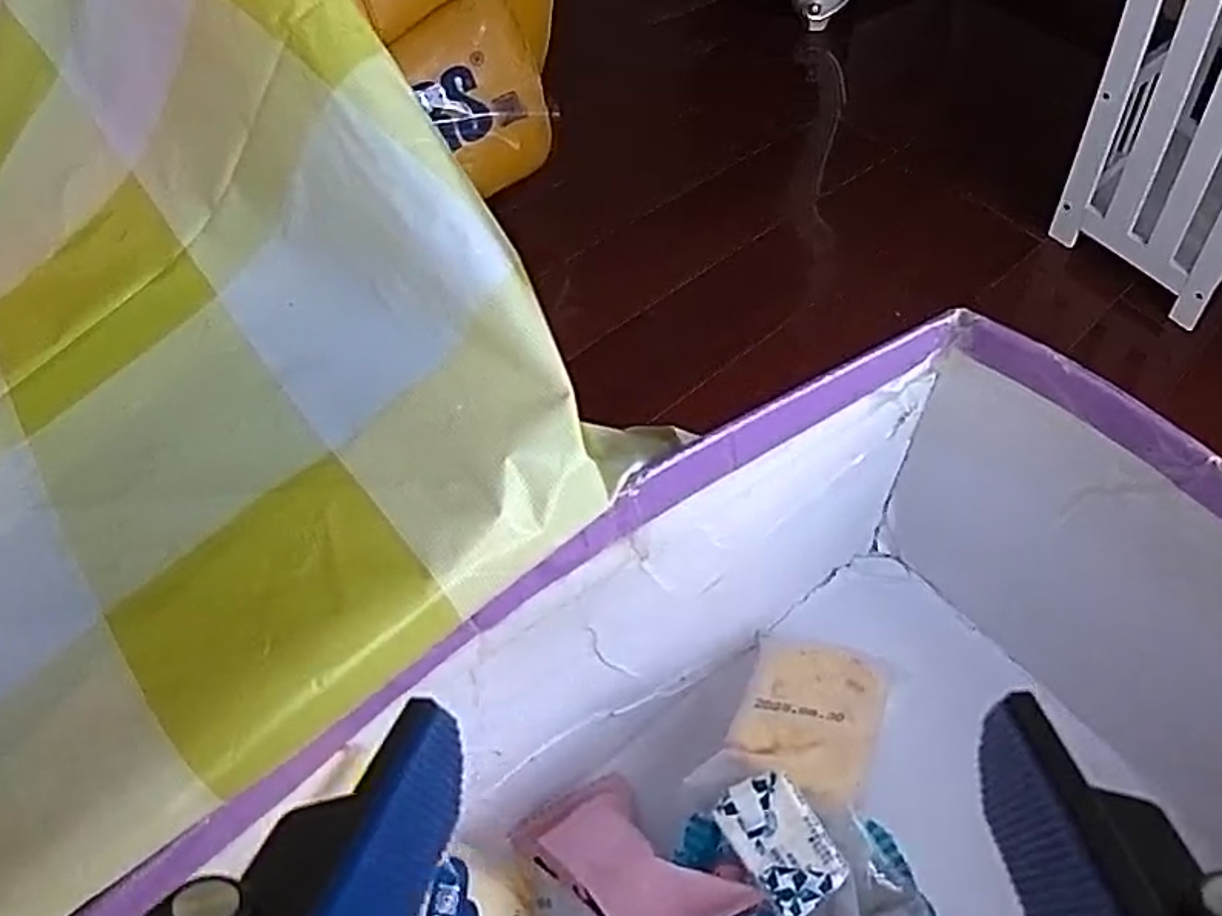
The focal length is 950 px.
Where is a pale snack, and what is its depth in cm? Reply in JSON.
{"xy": [807, 724], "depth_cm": 25.5}
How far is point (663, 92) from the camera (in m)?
1.272
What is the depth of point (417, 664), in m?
0.169
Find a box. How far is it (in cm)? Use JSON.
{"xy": [961, 509], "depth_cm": 28.0}
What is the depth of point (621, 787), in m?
0.265
